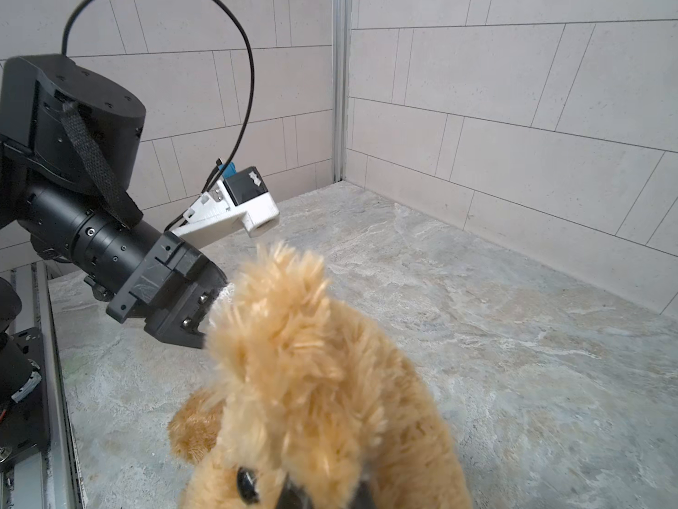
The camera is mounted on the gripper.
Give me the depth of the point at (x=450, y=161). A rough figure will do. 70 centimeters.
Could you estimate how far the point at (x=274, y=502) is from the camera? A rough figure will do. 7 centimeters.
Which is more close to camera, the point at (x=184, y=8) or the point at (x=420, y=160)? The point at (x=184, y=8).
depth check: the point at (x=318, y=476) vs the point at (x=320, y=231), which is farther The point at (x=320, y=231).
From this vantage point, how far off is the point at (x=498, y=430)? A rough figure will do. 33 centimeters.
Estimate, in the real 3D scene, the distance from the point at (x=450, y=161) to the point at (x=184, y=8). A rough figure will do. 59 centimeters.
